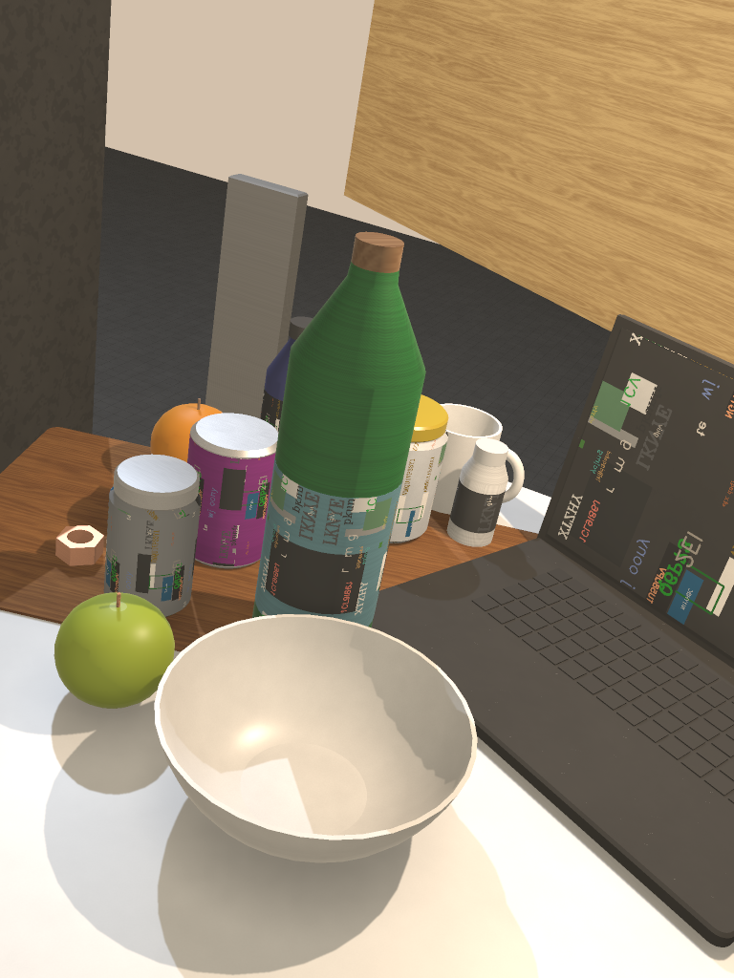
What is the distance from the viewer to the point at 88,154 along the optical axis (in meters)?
1.11

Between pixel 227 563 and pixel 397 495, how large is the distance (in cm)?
20.6

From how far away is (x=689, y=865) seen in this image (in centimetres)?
61.0

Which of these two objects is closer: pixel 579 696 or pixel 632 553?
pixel 579 696

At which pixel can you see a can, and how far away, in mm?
(232,486), 783 mm

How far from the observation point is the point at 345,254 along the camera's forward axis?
494.9cm

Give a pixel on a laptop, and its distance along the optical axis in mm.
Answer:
(615, 627), 824 mm

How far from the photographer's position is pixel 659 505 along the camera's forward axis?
2.740ft

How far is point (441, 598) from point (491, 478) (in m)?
0.13

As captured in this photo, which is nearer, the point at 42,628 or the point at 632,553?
the point at 42,628

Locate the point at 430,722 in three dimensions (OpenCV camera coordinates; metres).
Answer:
(0.041, 0.150, 0.645)

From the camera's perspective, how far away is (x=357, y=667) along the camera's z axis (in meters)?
0.68

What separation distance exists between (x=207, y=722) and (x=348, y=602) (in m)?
0.12

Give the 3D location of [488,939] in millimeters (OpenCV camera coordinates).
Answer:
(68, 250, 557)

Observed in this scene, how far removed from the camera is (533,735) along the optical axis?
2.264ft

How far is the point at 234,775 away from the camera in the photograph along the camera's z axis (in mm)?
624

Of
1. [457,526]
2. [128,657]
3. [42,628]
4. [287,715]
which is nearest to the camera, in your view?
[128,657]

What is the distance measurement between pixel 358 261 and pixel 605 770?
1.218 feet

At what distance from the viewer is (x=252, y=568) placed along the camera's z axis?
0.83 m
